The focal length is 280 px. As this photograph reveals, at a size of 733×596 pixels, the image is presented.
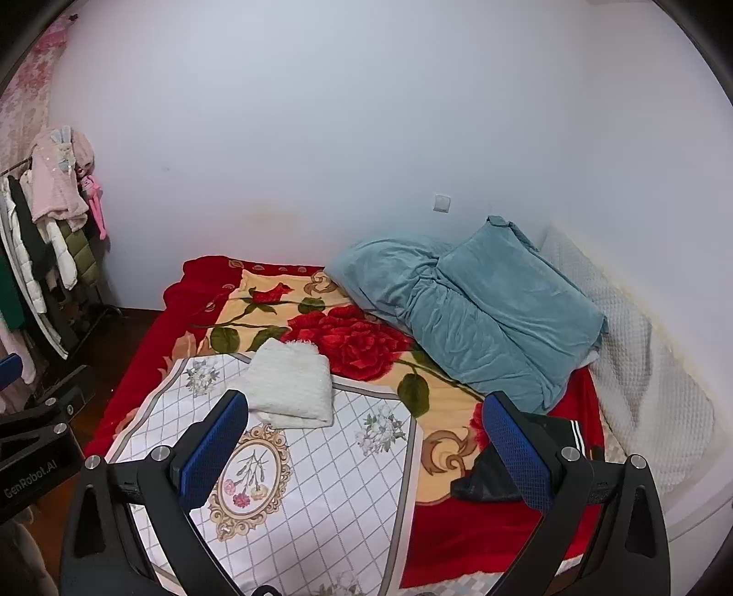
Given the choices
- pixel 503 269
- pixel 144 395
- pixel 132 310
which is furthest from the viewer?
pixel 132 310

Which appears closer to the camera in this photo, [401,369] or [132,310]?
[401,369]

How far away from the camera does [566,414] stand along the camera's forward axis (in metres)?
0.825

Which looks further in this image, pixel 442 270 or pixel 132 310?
pixel 132 310

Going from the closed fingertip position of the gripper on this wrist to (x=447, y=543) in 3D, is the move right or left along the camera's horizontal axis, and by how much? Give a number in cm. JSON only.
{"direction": "right", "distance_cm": 20.6}

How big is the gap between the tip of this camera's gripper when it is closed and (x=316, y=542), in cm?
63.3

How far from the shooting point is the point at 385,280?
1.052 m

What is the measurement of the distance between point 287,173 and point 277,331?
2.435ft

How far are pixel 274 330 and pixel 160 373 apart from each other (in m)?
0.484

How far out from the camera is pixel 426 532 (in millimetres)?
536

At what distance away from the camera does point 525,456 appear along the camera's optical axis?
0.232 feet

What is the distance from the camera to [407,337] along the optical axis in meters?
1.092

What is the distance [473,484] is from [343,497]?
1.159 feet

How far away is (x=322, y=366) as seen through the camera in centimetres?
85.2

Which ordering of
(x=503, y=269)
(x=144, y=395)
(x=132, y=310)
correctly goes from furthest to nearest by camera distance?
(x=132, y=310) → (x=503, y=269) → (x=144, y=395)

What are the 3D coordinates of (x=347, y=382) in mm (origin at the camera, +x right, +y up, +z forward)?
(-58, -236, 911)

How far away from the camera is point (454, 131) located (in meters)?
1.083

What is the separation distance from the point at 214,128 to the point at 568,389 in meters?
1.993

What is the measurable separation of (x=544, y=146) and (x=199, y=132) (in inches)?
69.65

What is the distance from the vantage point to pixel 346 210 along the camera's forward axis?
4.310 feet

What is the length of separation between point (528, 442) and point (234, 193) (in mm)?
1487

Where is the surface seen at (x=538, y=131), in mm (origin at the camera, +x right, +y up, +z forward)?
(898, 932, 1031)

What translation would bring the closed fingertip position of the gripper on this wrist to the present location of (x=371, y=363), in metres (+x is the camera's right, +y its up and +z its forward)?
(0.022, -0.150, 0.854)

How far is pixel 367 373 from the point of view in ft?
3.106

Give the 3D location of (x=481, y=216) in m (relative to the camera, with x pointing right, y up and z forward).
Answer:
(0.621, 0.505, 1.348)

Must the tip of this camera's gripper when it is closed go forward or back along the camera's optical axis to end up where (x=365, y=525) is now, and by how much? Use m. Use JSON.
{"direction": "forward", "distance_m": 0.414}
